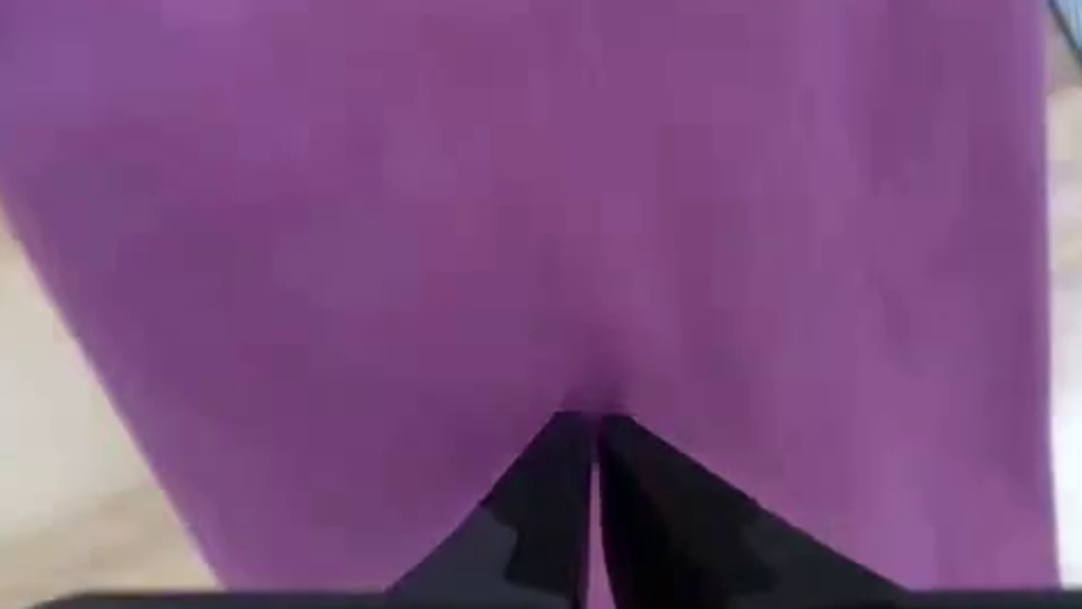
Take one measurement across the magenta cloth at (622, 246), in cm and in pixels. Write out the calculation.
Real size ≈ 15.1 cm
Opposite edges: (26, 246), (1046, 246)
Size in the image = 1046 − 26 = 1020 px
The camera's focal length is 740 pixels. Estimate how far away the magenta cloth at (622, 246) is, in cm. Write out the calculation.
Depth = focal length × real size ÷ size in the image = 740 × 15.1 ÷ 1020 = 11.0 cm
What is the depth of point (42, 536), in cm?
11.6
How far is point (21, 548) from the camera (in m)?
0.117
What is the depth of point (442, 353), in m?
0.111
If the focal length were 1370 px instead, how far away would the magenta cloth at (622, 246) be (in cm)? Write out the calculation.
Depth = focal length × real size ÷ size in the image = 1370 × 15.1 ÷ 1020 = 20.3 cm
